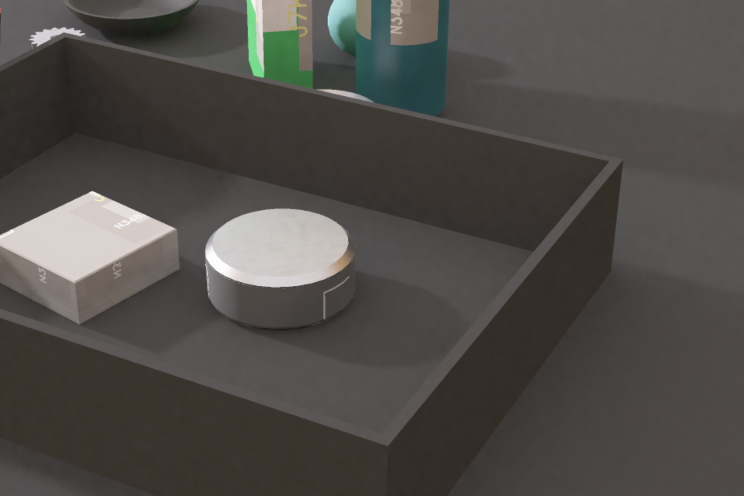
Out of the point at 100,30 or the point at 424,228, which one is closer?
the point at 424,228

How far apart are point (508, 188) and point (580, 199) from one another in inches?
3.45

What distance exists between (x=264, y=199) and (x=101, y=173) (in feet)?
0.379

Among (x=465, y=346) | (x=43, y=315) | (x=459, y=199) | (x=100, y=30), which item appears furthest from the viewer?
(x=100, y=30)

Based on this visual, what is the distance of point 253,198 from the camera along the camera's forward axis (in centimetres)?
93.4

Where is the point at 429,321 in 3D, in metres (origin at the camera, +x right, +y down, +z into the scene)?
(0.032, 0.041, 0.810)

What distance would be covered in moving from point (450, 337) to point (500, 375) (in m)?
0.085

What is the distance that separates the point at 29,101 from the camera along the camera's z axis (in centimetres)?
95.9

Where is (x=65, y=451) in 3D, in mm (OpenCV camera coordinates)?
(-149, 99, 700)

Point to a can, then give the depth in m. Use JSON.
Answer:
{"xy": [280, 269], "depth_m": 0.790}

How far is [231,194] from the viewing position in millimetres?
937

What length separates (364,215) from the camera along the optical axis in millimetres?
915

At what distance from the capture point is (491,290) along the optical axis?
2.754 feet

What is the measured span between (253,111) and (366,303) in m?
0.175

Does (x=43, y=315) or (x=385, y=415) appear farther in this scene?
(x=43, y=315)

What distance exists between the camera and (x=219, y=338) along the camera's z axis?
2.602 ft

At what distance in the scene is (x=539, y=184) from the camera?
2.803ft

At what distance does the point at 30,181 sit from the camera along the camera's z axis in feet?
3.115
